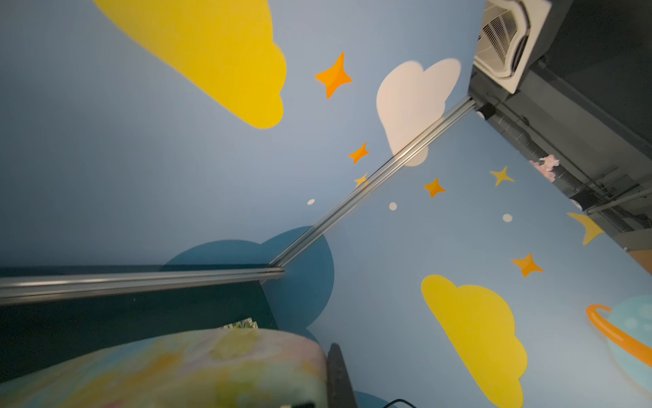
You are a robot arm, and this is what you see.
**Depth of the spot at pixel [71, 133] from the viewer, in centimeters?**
26.6 centimeters

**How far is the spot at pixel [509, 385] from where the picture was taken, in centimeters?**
58.3 centimeters

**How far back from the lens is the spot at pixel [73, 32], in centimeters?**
20.9 centimeters

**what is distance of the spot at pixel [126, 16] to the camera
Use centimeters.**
21.8 centimeters

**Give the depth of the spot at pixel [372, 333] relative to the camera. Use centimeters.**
75.1 centimeters

